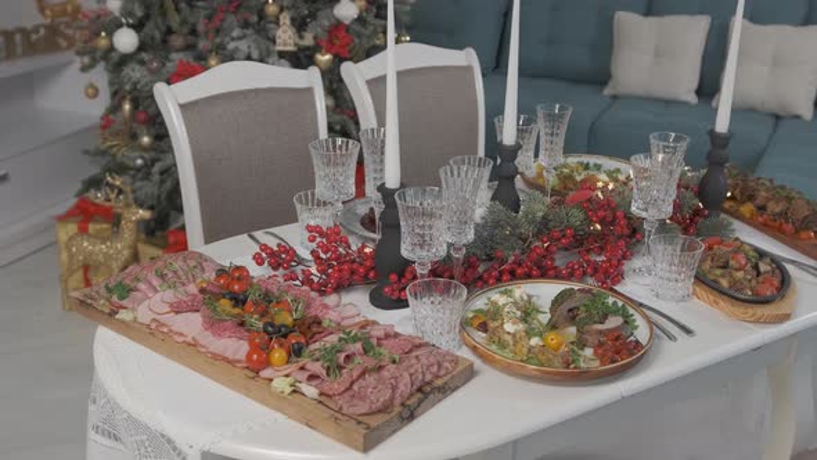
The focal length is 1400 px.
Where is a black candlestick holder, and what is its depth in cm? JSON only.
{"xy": [388, 252], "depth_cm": 220.4}
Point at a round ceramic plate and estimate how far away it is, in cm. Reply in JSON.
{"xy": [544, 299], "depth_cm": 222.9}
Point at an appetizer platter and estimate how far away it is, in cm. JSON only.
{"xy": [277, 344], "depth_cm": 201.6}
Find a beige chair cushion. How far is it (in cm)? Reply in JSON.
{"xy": [251, 157], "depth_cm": 279.9}
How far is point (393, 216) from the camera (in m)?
2.183
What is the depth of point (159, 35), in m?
3.685
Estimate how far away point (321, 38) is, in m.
3.787
